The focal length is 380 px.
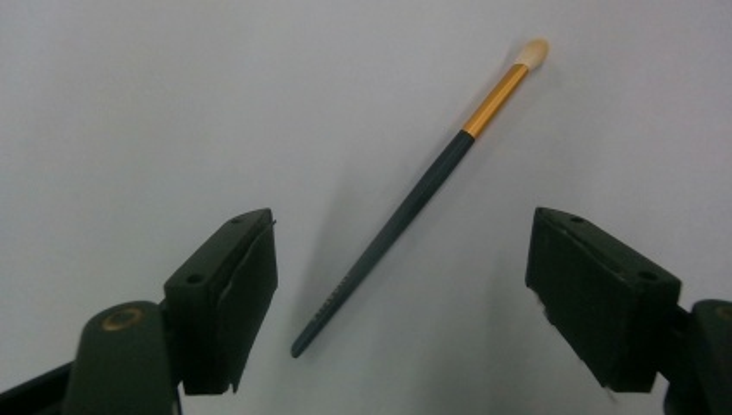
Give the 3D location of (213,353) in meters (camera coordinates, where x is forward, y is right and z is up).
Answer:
(0.066, -0.027, -0.026)

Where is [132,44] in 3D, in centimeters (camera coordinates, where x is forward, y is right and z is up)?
(15.7, -9.9, 6.9)

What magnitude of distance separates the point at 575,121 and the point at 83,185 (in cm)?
20.5

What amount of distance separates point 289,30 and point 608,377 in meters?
0.16

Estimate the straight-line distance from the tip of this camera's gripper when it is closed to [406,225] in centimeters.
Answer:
3.6

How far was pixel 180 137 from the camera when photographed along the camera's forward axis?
15.4 centimetres

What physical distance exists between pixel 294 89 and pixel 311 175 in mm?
37

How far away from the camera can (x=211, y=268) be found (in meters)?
0.07

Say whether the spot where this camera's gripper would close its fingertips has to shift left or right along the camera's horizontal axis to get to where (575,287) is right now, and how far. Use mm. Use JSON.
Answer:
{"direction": "right", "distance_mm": 36}

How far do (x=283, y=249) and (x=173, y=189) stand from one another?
0.171 ft

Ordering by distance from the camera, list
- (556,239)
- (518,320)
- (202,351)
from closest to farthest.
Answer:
(202,351), (556,239), (518,320)

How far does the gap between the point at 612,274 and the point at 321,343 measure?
4.33 inches

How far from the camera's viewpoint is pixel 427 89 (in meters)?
0.15

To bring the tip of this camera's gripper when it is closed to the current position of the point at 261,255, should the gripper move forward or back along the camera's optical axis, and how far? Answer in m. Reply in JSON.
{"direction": "back", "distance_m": 0.025}

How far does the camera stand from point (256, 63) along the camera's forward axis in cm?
15.6

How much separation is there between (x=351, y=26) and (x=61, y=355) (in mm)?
178

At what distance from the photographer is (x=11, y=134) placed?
155 millimetres

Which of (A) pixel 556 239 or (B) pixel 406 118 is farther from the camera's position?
(B) pixel 406 118

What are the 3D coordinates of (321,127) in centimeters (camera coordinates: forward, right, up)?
(15.4, -1.8, 3.3)

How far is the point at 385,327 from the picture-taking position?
0.15 metres

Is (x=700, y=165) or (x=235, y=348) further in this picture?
(x=700, y=165)

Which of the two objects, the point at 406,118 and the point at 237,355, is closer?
the point at 237,355

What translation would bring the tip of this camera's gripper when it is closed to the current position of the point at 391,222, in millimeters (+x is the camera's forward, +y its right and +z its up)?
(35, 0, 2)

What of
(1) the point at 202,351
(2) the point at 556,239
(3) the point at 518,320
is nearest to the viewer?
(1) the point at 202,351

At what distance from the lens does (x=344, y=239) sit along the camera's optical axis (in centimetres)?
15.2

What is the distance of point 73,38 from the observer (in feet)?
0.52

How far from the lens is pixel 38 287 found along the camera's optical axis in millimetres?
151
